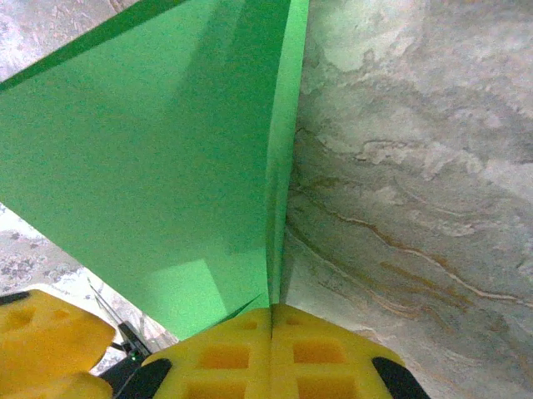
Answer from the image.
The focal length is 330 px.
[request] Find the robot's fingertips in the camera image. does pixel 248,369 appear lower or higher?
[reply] Lower.
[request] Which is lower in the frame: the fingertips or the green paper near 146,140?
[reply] The fingertips.
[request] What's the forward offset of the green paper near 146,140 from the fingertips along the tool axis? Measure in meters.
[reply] About 0.027m.
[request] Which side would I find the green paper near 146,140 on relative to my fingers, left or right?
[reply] Left.
